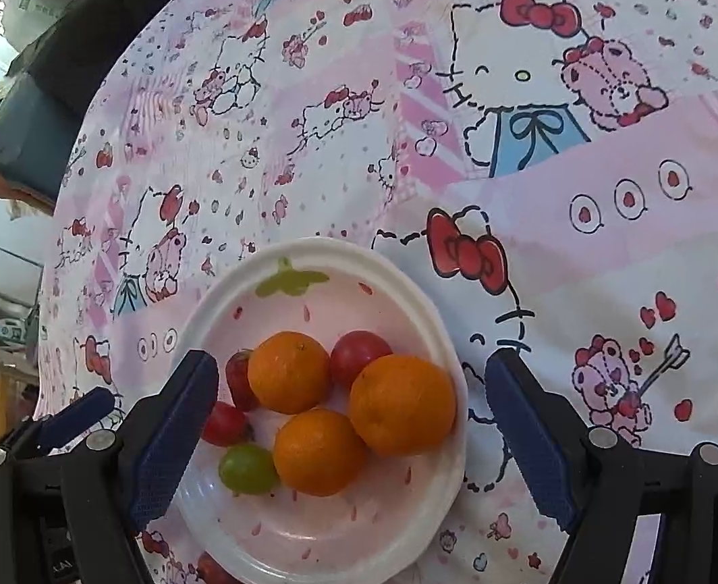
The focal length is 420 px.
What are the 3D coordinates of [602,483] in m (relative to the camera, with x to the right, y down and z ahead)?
(0.046, 0.037, 0.063)

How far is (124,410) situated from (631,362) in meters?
0.36

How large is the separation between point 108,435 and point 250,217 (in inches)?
8.41

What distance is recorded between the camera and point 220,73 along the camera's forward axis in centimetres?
36.8

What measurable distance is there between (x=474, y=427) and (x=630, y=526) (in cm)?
12.0

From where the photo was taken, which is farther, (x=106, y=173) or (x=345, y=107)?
(x=106, y=173)

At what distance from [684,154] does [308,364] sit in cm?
19.8

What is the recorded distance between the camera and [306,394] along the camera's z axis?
196 mm

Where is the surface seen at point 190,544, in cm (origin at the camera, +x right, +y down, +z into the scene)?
(-11.2, 17.6, 22.9)

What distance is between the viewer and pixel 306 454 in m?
0.18

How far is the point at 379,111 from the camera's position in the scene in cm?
23.8

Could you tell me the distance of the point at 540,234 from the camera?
0.532 feet

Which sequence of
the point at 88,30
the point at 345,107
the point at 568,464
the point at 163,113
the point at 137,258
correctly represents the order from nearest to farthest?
1. the point at 568,464
2. the point at 345,107
3. the point at 137,258
4. the point at 163,113
5. the point at 88,30

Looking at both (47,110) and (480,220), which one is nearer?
(480,220)

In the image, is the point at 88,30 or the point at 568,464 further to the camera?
the point at 88,30

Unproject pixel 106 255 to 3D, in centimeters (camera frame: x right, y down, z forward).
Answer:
(-24.5, -2.9, 34.9)

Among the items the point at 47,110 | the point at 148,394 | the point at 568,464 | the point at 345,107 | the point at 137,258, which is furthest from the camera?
the point at 47,110

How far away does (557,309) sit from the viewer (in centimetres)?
15.7

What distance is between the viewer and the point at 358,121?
0.25 meters

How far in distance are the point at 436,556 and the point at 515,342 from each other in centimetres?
10.3

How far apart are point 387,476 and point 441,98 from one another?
20.2 cm

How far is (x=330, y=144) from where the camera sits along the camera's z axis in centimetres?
25.3

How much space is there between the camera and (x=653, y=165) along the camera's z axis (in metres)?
0.14
